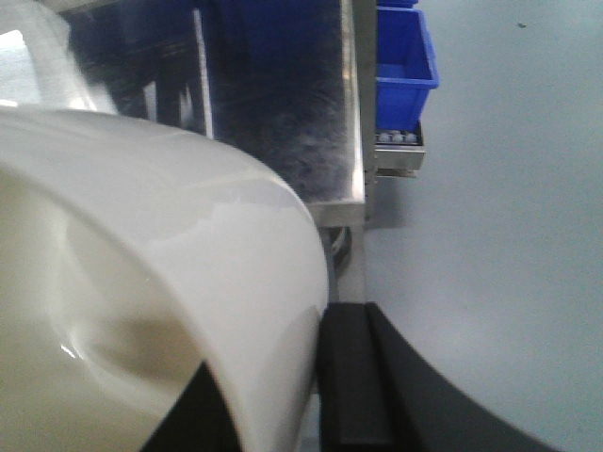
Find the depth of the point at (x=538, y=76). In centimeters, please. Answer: Around 162.6 cm
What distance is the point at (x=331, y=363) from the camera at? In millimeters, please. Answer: Around 94 mm
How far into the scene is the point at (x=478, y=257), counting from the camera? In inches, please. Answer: Around 48.3 in
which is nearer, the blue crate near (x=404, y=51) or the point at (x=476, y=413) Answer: The point at (x=476, y=413)
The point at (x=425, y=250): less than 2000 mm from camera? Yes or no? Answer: Yes
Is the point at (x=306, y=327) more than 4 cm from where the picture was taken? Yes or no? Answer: Yes
